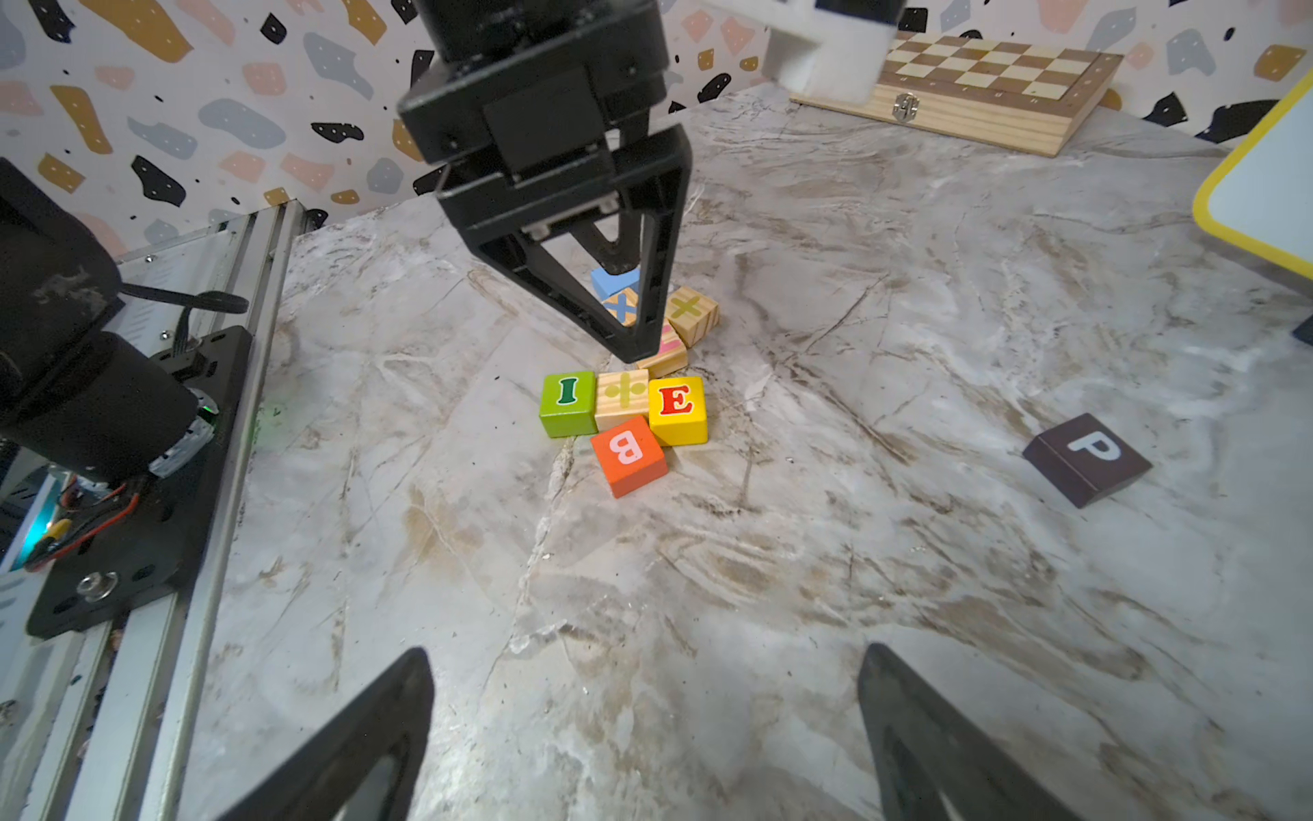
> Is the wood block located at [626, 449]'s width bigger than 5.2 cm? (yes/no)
no
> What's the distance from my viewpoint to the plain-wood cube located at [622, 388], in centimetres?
25.3 cm
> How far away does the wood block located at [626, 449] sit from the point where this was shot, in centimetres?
22.8 cm
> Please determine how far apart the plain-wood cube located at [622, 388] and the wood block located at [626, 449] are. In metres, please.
0.038 m
